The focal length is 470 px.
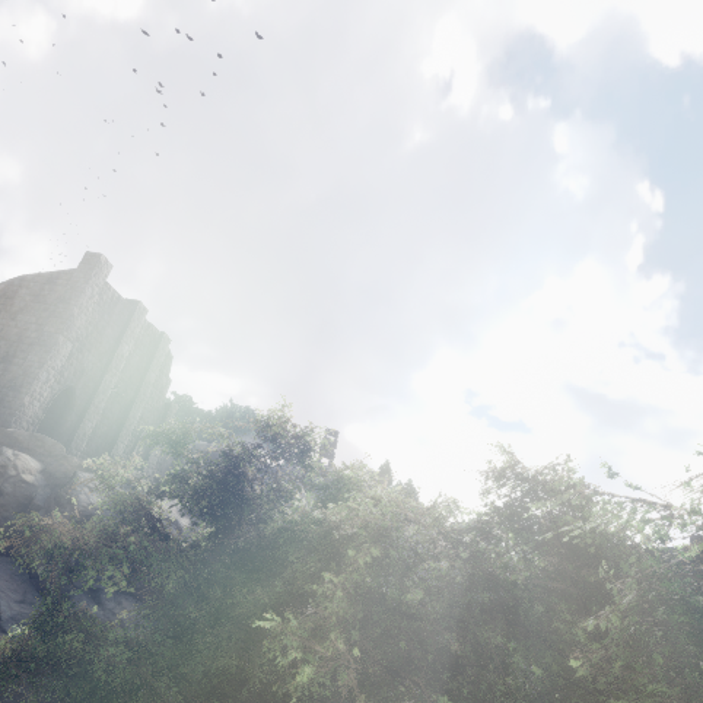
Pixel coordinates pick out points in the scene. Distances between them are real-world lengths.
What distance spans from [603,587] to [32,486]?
2127cm

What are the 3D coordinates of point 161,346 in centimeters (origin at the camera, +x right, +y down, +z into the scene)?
(-1548, -33, 3655)

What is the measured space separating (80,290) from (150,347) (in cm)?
891

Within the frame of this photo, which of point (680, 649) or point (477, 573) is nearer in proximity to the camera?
point (680, 649)

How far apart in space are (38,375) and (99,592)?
1370 cm

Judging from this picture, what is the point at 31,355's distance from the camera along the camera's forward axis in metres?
25.7

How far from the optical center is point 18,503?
60.5ft

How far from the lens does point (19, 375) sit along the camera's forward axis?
986 inches

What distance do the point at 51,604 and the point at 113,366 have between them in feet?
86.6

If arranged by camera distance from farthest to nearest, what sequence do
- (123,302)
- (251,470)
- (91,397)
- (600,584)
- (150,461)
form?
1. (150,461)
2. (123,302)
3. (91,397)
4. (251,470)
5. (600,584)

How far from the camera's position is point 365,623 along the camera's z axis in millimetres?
5712

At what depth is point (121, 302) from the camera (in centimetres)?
3175

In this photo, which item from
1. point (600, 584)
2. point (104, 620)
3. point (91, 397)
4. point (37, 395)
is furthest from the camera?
point (91, 397)

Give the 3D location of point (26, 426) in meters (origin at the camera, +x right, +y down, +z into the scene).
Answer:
(-18.30, 4.26, 24.63)

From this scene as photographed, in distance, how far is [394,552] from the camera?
611 cm

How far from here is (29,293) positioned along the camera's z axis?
92.7ft

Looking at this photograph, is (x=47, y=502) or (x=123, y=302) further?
(x=123, y=302)

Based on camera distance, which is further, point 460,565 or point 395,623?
point 460,565

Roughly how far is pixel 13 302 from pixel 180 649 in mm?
27421

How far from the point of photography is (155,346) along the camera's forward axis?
36.3 m

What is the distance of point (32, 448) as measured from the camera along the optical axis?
20964 millimetres

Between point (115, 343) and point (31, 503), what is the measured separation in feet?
49.4

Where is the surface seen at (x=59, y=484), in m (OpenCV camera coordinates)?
(-13.61, 6.23, 20.34)
